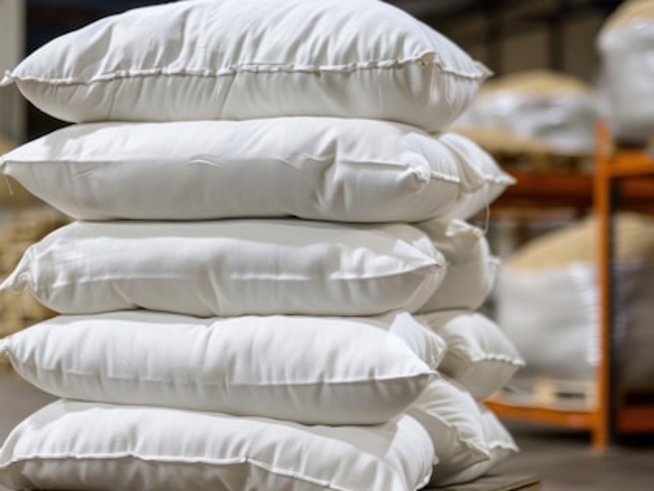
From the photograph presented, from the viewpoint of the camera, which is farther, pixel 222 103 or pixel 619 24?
pixel 619 24

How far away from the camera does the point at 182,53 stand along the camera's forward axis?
3.35 metres

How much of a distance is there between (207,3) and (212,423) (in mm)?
1103

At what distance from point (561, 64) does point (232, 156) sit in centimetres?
1692

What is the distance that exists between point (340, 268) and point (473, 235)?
2.64 feet

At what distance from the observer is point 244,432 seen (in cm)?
307

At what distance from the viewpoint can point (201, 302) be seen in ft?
10.6

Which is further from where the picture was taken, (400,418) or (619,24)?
(619,24)

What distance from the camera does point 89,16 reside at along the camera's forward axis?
70.6ft

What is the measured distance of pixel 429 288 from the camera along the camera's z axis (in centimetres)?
340

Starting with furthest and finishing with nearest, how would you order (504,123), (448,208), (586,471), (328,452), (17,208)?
(17,208) → (504,123) → (586,471) → (448,208) → (328,452)

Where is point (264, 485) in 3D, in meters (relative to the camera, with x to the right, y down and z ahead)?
(-0.15, 0.56, 3.04)

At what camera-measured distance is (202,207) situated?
329 cm

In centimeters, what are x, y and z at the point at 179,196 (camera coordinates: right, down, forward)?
(-37, -12, 328)

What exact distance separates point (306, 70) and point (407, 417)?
912 millimetres

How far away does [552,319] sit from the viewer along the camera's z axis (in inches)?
253

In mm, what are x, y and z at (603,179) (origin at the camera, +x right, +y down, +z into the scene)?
(1323, -316, 6246)

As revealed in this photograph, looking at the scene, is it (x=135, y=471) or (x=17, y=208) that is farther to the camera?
(x=17, y=208)

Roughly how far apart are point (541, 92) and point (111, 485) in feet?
22.8

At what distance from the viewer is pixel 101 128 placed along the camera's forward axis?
3443 mm

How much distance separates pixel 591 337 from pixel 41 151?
3.60 metres

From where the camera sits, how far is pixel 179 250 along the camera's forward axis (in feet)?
10.6

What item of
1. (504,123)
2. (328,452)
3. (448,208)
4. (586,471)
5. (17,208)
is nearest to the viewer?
(328,452)
